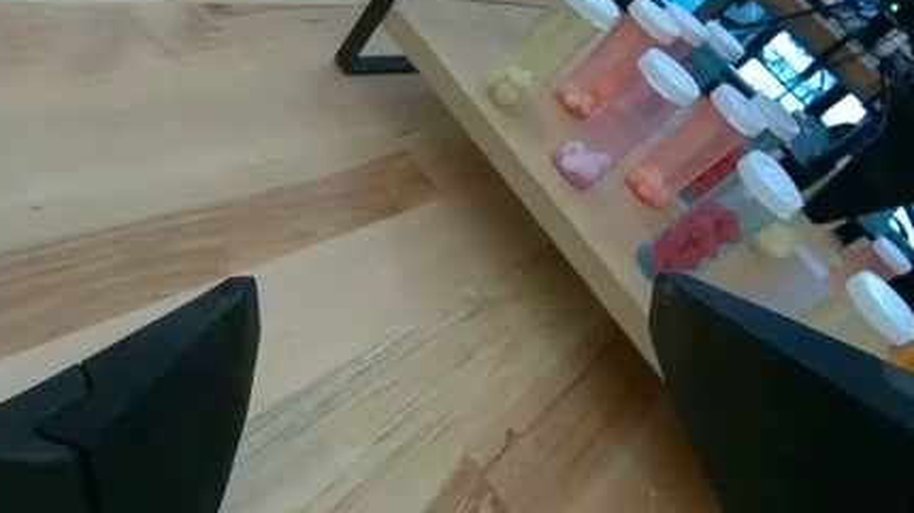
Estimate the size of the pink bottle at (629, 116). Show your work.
Physical span ≈ 6.4 cm
Edge pixels: (567, 179), (680, 66)
Span in pixels = √((680 − 567)² + (179 − 66)²) = 160 px
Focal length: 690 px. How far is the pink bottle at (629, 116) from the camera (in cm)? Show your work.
Depth = focal length × physical span / span in pixels = 690 × 6.4 / 160 = 27.6 cm
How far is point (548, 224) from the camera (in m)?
0.284
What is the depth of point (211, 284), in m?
0.219
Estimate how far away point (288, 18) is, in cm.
34.3
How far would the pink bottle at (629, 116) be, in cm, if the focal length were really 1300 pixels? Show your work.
Depth = focal length × physical span / span in pixels = 1300 × 6.4 / 160 = 52.0 cm
